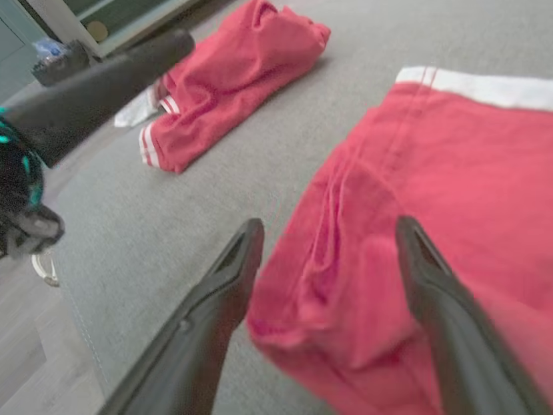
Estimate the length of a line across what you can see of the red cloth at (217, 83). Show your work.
Actual size ≈ 17.4 cm
Edges: (141, 145), (301, 16)
Apparent size = √((301 - 141)² + (145 - 16)²) = 206 px
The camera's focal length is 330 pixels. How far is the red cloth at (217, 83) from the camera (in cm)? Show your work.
Distance = focal length · actual size / apparent size = 330 · 17.4 / 206 = 27.9 cm
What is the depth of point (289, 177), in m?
0.222
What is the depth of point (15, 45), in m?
1.661
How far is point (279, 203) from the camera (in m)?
0.212
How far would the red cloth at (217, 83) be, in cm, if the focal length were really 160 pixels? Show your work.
Distance = focal length · actual size / apparent size = 160 · 17.4 / 206 = 13.5 cm
